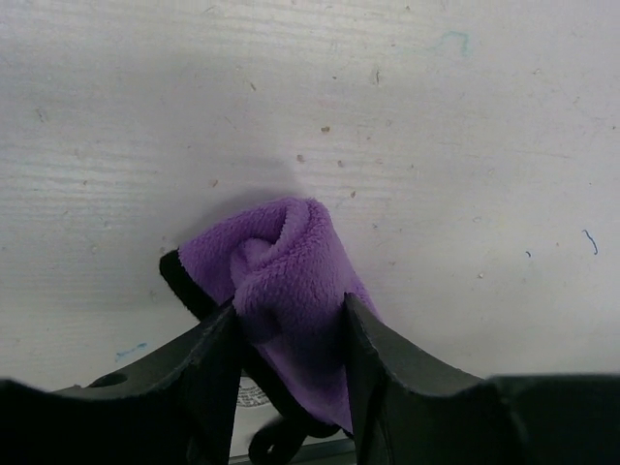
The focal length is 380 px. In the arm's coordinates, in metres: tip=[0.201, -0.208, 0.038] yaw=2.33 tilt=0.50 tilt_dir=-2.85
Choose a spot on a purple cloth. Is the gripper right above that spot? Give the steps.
Purple cloth: at (276, 256)
Where the gripper would land: (295, 297)
Gap right in the image: about -0.008 m
Gap up in the image: about 0.026 m
Image right, in the arm's axes = (cos(yaw), sin(yaw)) = (cos(2.33), sin(2.33)) = (-0.688, 0.725)
Image up, in the arm's axes = (-sin(yaw), cos(yaw)) = (-0.725, -0.688)
Move = gap right * image right + gap up * image up = -0.008 * (-0.688, 0.725) + 0.026 * (-0.725, -0.688) = (-0.013, -0.024) m
Target = tip + move = (0.201, -0.208) + (-0.013, -0.024) = (0.188, -0.232) m
Length of the move = sqrt((-0.013)^2 + (-0.024)^2) = 0.027 m
Lined up (within 0.02 m)? 0.027 >= 0.02, so no
